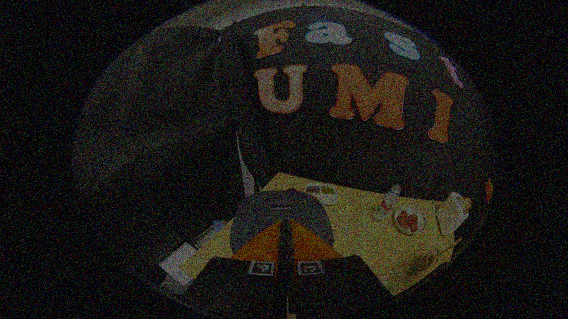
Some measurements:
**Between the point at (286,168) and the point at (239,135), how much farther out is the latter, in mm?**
My estimate is 146 millimetres.

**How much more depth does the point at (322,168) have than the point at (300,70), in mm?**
Around 196 millimetres, I think.

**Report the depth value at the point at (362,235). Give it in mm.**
Maybe 390 millimetres.

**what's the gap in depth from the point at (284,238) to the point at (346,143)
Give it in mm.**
The point at (346,143) is 531 millimetres farther back.

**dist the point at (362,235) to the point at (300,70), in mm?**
Looks like 867 millimetres.

